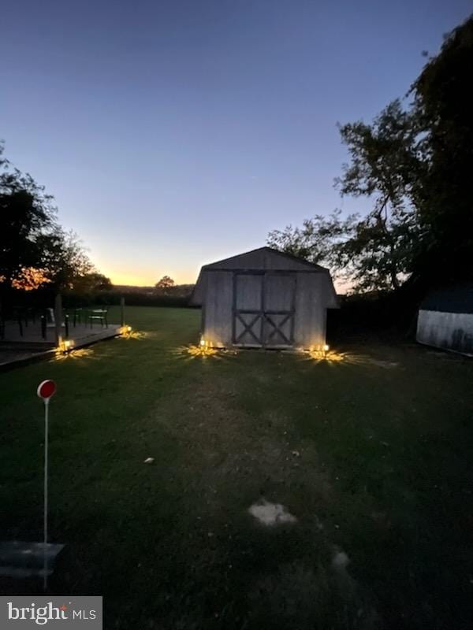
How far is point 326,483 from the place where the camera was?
353cm

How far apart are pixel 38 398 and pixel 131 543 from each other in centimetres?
483

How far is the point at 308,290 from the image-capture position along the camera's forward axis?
11438 millimetres

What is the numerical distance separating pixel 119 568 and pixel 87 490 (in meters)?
1.24

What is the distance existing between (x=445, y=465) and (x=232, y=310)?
8547mm

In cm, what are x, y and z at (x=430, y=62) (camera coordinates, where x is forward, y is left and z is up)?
(1064, -701, 915)

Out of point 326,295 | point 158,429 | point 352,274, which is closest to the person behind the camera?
point 158,429

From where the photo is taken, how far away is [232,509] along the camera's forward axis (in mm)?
3035

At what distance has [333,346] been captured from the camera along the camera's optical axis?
13.4 metres

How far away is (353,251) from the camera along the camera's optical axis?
671 inches

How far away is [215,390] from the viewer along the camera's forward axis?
693cm

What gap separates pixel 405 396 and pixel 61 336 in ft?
37.5

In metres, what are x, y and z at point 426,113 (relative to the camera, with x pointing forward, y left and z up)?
(11.97, -7.75, 8.20)

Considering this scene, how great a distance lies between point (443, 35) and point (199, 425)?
591 inches

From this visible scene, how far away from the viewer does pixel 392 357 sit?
36.4ft

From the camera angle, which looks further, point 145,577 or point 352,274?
point 352,274

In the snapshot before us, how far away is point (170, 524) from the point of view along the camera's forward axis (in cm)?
279

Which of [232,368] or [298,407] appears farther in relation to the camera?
[232,368]

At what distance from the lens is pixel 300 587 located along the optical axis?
217cm

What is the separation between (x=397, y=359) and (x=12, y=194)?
57.3ft

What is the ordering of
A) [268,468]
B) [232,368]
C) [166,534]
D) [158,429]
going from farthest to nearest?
[232,368] → [158,429] → [268,468] → [166,534]

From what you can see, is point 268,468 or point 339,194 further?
point 339,194

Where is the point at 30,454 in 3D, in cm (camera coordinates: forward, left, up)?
(400, 280, -190)
